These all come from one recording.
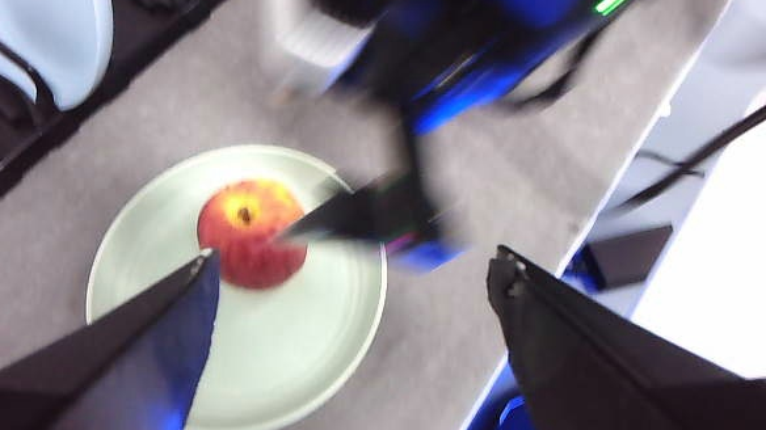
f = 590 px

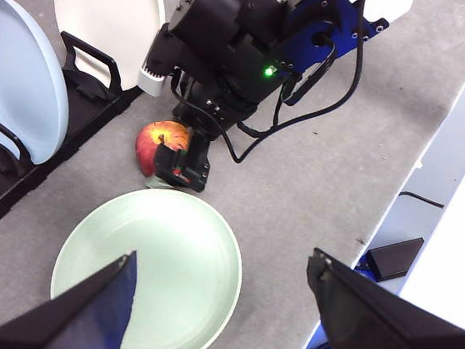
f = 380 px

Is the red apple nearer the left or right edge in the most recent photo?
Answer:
left
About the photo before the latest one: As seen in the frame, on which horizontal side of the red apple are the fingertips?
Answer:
right
